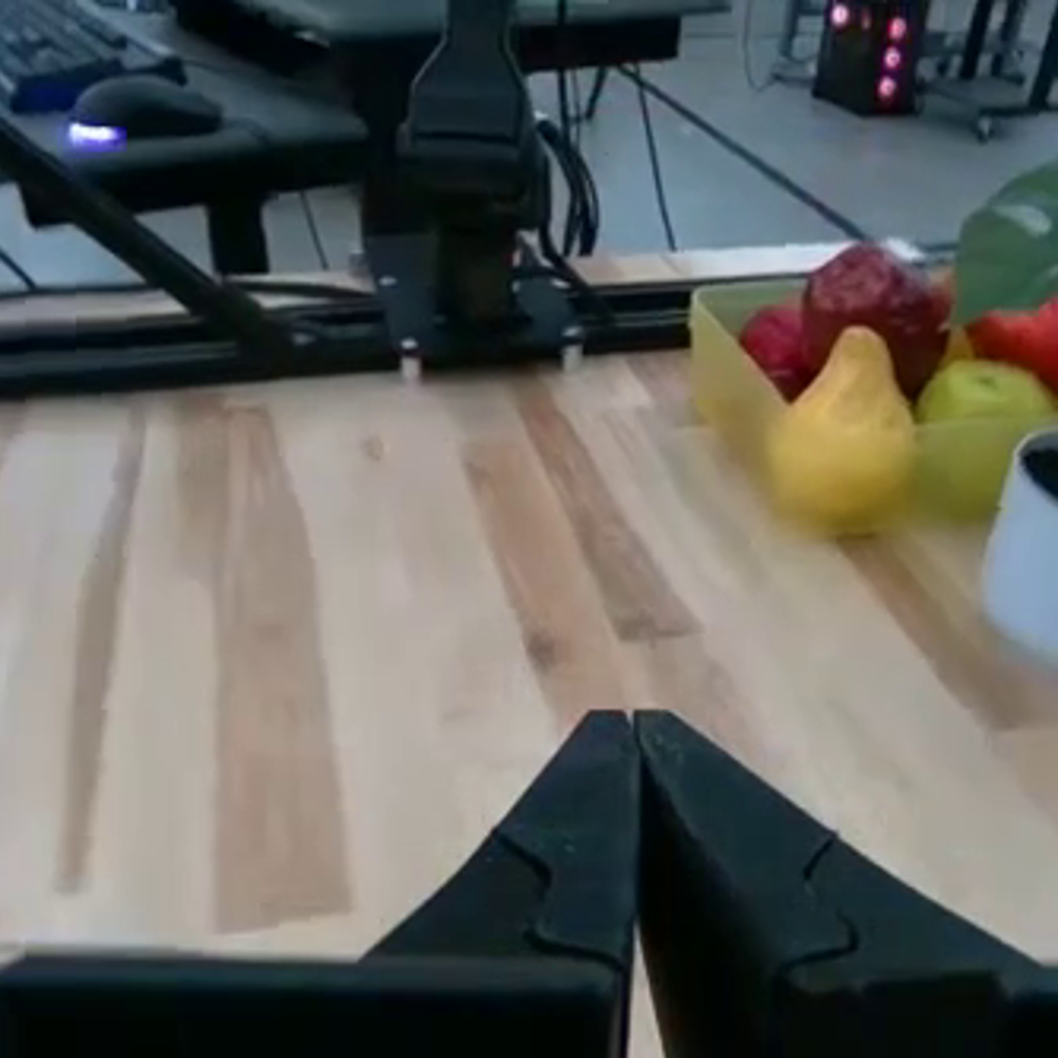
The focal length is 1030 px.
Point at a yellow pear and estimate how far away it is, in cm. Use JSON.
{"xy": [837, 445], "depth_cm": 50.5}
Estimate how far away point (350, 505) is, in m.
0.55
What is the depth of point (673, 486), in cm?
57.3
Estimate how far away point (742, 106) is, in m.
4.60
